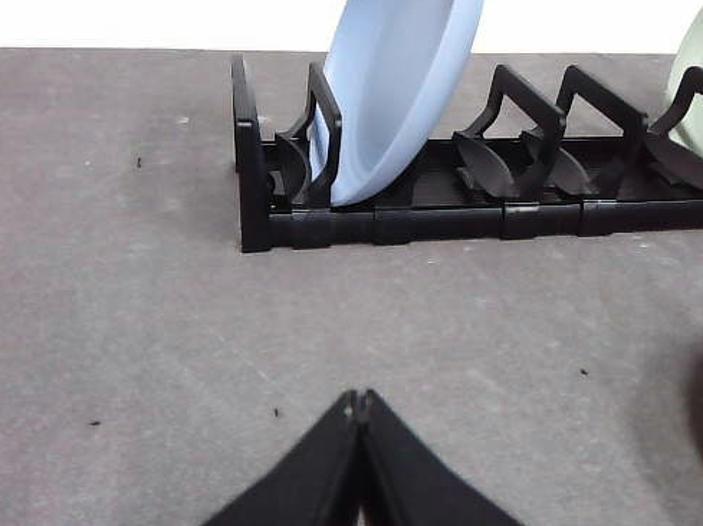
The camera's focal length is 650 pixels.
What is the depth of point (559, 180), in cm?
44.2
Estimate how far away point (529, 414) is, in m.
0.290
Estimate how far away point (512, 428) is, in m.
0.282
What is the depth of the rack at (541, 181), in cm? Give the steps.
Physical size ~ 11.3 cm
Edge pixels: (516, 73), (524, 237)
Size in pixels = sqrt((524 - 516)**2 + (237 - 73)**2) = 164 px
Distance = focal length * physical size / size in pixels = 650 * 11.3 / 164 = 44.8 cm
